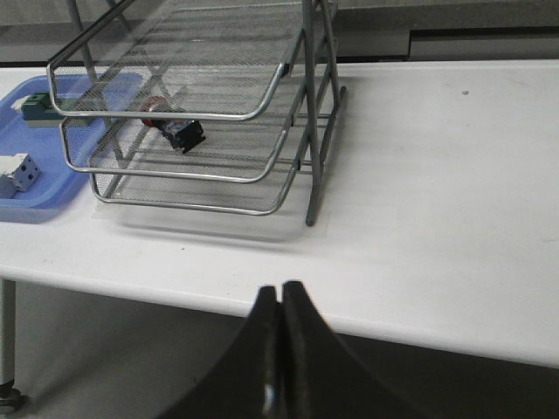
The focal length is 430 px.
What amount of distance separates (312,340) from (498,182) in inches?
19.22

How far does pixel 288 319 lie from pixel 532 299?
0.389 metres

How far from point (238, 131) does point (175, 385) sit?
2.846ft

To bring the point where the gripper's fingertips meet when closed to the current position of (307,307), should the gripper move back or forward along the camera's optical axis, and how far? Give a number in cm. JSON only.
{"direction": "back", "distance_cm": 2.0}

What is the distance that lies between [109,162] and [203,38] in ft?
0.621

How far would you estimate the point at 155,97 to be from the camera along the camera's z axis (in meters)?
0.450

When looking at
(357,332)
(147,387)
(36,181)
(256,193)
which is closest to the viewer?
(357,332)

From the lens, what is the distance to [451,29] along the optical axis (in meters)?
0.647

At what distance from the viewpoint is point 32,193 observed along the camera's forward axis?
608 millimetres

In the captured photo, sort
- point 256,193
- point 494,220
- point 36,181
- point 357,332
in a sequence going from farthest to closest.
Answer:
point 36,181, point 256,193, point 494,220, point 357,332

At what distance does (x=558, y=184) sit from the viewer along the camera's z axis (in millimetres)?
483

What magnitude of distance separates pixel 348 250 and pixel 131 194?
0.911 ft

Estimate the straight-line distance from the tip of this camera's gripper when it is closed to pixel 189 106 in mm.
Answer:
344

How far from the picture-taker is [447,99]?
24.37 inches

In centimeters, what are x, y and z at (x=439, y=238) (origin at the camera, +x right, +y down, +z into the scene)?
(17.3, 4.2, 45.8)

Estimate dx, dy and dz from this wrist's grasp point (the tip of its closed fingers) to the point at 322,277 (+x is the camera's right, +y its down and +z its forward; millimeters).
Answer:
(45, 49, 332)

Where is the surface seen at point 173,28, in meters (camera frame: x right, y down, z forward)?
(-0.134, -0.222, 0.562)

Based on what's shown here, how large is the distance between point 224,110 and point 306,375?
355 millimetres

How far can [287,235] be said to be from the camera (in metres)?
0.495

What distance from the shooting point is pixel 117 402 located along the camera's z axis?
1.202m

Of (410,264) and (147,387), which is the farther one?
(147,387)

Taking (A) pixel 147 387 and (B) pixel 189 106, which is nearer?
(B) pixel 189 106

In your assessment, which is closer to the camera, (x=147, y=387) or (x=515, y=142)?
(x=515, y=142)

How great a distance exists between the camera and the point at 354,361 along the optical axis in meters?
0.075

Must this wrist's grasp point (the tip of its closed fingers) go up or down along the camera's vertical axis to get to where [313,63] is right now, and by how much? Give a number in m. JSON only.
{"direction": "up", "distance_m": 0.173}

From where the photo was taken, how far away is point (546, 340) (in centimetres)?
37.1

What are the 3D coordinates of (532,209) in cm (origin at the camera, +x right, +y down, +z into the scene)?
(27.5, 1.0, 46.6)
